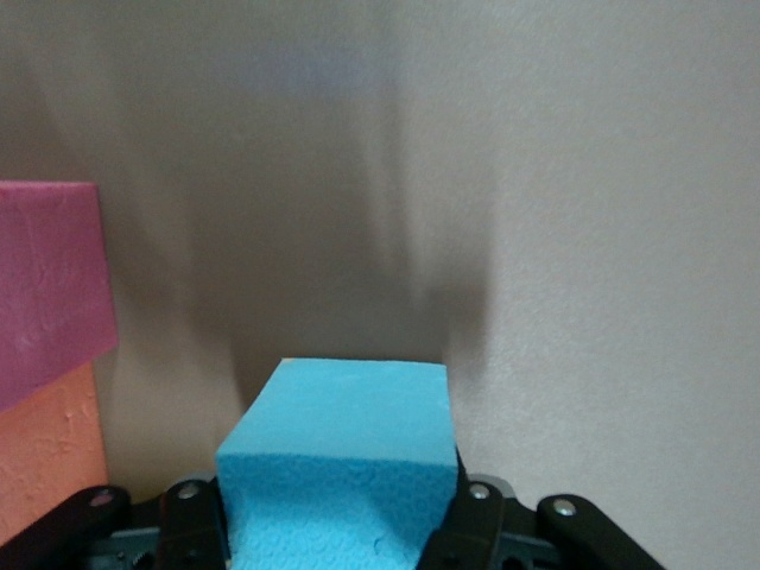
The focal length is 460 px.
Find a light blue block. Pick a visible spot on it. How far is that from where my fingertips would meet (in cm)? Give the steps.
Where the fingertips would meet: at (354, 464), depth ≈ 16.4 cm
Light blue block: at (336, 466), depth ≈ 10.8 cm
Ahead = object depth - fingertip depth = 10.8 - 16.4 = -5.6 cm
Right of the fingertips ≈ -0.1 cm
Down from the fingertips ≈ -2.1 cm
Total distance = √(ahead² + right² + down²) = √((-5.6)² + (-0.1)² + (-2.1)²) = 6.0 cm
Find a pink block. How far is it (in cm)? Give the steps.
Position in the image: (56, 305)
Edge pixels: (58, 183), (58, 377)
Span in pixels = 377 - 183 = 194 px
Physical span ≈ 5.9 cm
Depth = focal length × physical span / span in pixels = 460 × 5.9 / 194 = 14.0 cm
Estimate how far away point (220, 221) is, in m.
0.157
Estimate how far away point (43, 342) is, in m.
0.134
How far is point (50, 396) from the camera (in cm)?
15.1
